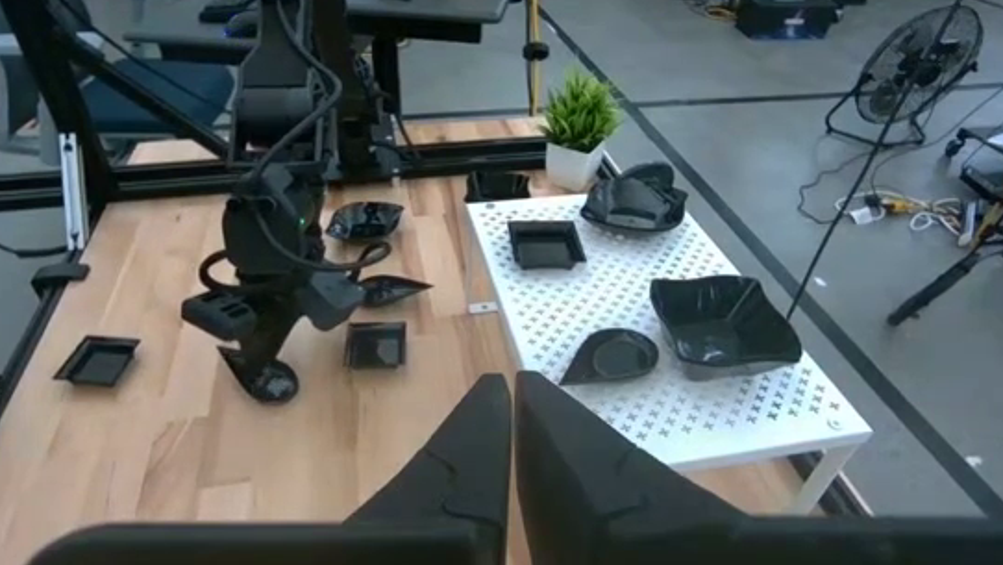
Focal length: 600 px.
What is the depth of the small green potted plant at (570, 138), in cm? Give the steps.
Real span: about 15.0 cm
Opposite edges: (550, 180), (598, 80)
Span in the image = sqrt((598 - 550)^2 + (180 - 80)^2) = 111 px
Distance = focal length * real span / span in the image = 600 * 15.0 / 111 = 81.1 cm
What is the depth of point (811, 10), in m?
3.909
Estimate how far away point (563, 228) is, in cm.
55.1
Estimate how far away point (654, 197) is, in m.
0.559
